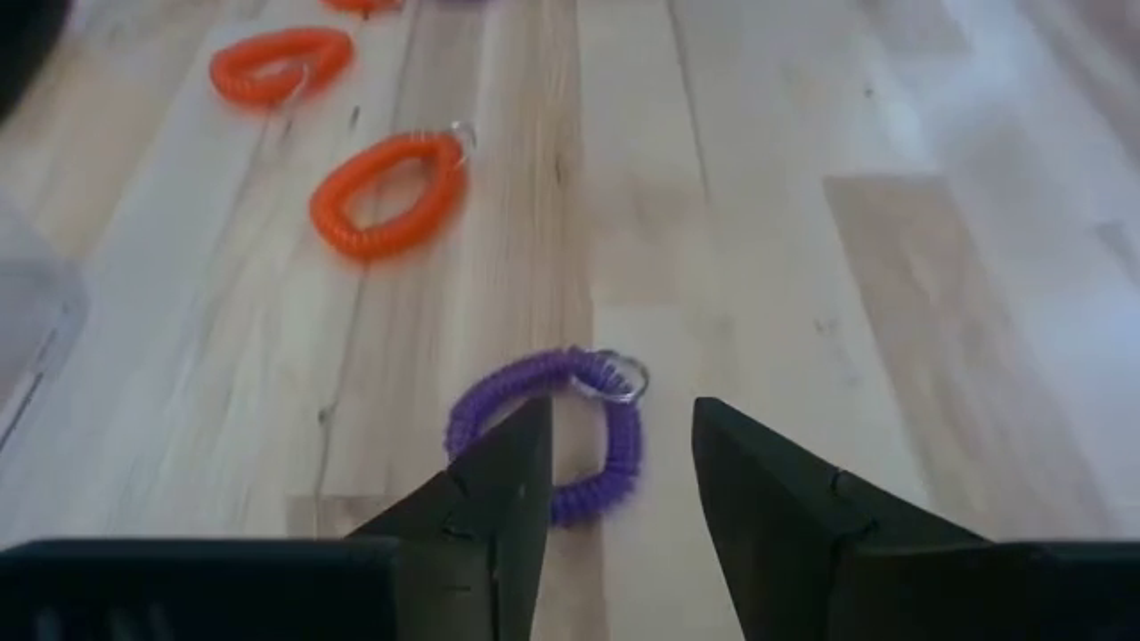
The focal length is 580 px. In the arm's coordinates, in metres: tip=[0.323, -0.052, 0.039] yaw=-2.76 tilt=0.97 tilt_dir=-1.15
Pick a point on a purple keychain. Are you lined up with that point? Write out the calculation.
Purple keychain: at (595, 373)
Where the gripper would land if lowered straight down: (624, 518)
Error right in the picture ≈ -0.006 m
Error up in the picture ≈ 0.043 m
Picture right, in the arm's axes = (cos(yaw), sin(yaw)) = (cos(-2.76), sin(-2.76)) = (-0.928, -0.372)
Picture up, in the arm's axes = (-sin(yaw), cos(yaw)) = (0.372, -0.928)
Move = error right × picture right + error up × picture up = -0.006 × (-0.928, -0.372) + 0.043 × (0.372, -0.928) = (0.022, -0.038) m
Goal = tip + move = (0.323, -0.052) + (0.022, -0.038) = (0.345, -0.090) m
Length of the move = √(0.022² + (-0.038)²) = 0.044 m
Lined up (within 0.02 m)? 0.044 ≥ 0.02, so no
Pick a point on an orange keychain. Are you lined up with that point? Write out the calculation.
Orange keychain: at (314, 47)
Where the gripper would land if lowered straight down: (624, 518)
Error right in the picture ≈ -0.132 m
Error up in the picture ≈ 0.210 m
Picture right, in the arm's axes = (cos(yaw), sin(yaw)) = (cos(-2.76), sin(-2.76)) = (-0.928, -0.372)
Picture up, in the arm's axes = (-sin(yaw), cos(yaw)) = (0.372, -0.928)
Move = error right × picture right + error up × picture up = -0.132 × (-0.928, -0.372) + 0.210 × (0.372, -0.928) = (0.201, -0.146) m
Goal = tip + move = (0.323, -0.052) + (0.201, -0.146) = (0.524, -0.198) m
Length of the move = √(0.201² + (-0.146)²) = 0.248 m
Lined up (within 0.02 m)? 0.248 ≥ 0.02, so no
